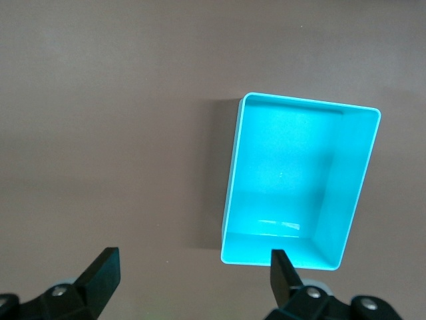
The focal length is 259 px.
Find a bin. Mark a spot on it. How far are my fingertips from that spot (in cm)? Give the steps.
Where the fingertips would meet: pixel (197, 255), depth ≈ 16.4 cm
Bin: pixel (286, 160), depth ≈ 54.6 cm
Forward = object depth − fingertip depth = 54.6 − 16.4 = 38.2 cm
Right of the fingertips ≈ 16.3 cm
Down from the fingertips ≈ -6.1 cm
Straight-line distance = √(forward² + right² + down²) = √(38.2² + 16.3² + (-6.1)²) = 42.0 cm
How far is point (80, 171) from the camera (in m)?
0.531
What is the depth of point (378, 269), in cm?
62.5
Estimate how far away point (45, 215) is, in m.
0.550
